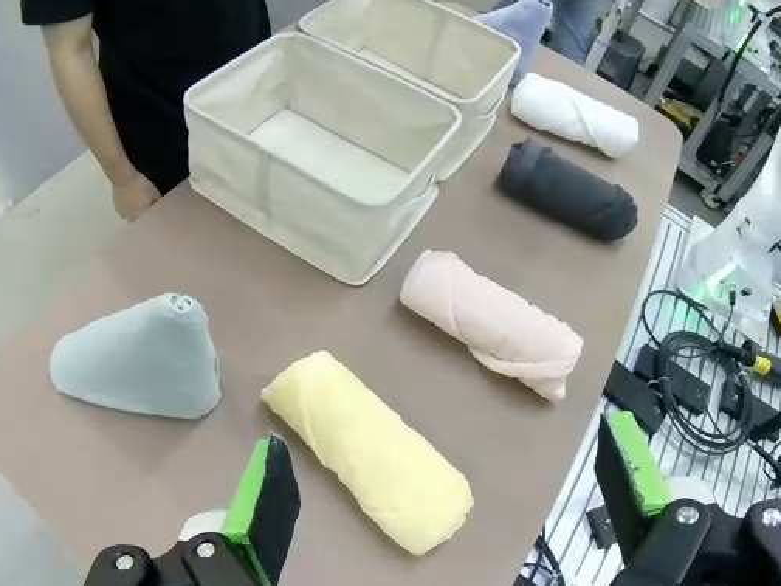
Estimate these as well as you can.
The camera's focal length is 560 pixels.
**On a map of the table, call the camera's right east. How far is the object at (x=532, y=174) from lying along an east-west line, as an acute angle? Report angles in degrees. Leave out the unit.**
25

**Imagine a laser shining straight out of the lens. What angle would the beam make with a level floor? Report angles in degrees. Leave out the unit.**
55

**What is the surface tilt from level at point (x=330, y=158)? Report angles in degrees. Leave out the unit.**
1

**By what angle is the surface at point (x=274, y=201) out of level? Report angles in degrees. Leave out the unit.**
89

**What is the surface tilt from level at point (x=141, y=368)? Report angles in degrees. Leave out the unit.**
75

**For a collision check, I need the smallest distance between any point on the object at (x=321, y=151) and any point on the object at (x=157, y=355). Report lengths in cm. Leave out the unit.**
17.9

